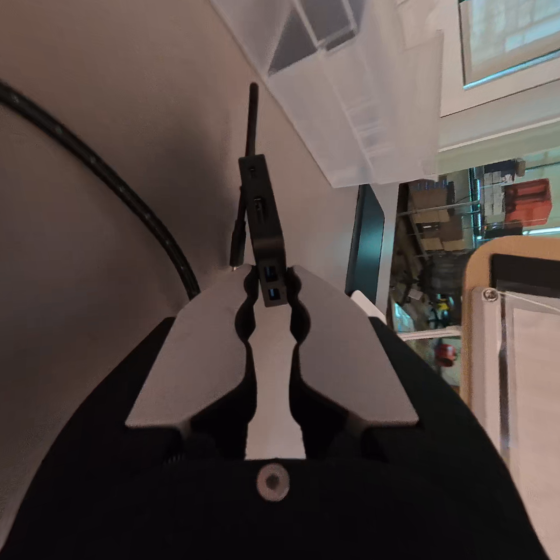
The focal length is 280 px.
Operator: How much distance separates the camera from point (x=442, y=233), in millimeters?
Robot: The camera is 3754 mm from point (x=442, y=233).
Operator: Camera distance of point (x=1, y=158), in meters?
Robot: It's about 0.101 m away.
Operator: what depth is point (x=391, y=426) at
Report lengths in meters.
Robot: Approximately 0.063 m.
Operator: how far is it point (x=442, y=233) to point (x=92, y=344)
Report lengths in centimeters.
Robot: approx 431.1 cm
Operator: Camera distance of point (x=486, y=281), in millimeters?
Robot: Its depth is about 279 mm.
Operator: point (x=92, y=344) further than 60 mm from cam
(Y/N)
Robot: Y
